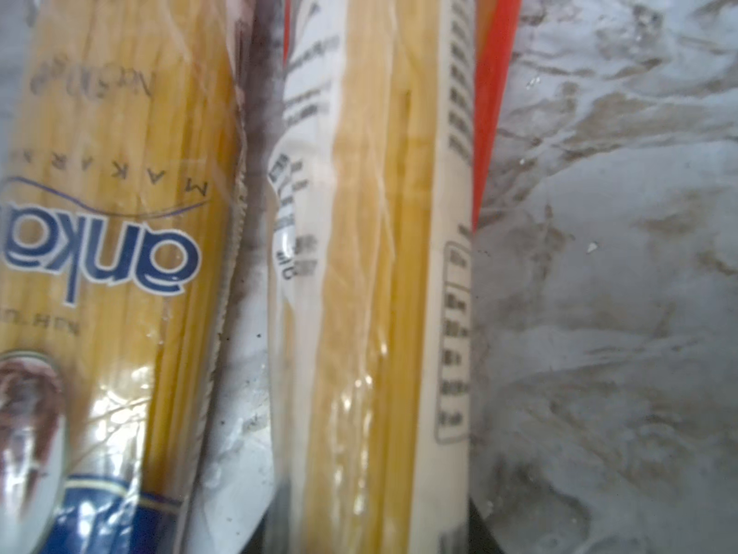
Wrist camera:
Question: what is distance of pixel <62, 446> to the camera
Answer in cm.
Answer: 8.3 centimetres

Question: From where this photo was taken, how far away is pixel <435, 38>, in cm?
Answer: 6.1 centimetres

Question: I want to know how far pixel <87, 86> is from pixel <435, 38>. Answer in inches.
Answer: 4.0 inches

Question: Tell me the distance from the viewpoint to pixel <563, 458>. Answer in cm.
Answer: 10.2 centimetres

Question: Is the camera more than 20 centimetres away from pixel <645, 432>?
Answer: no

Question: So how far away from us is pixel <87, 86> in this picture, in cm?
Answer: 9.1 centimetres

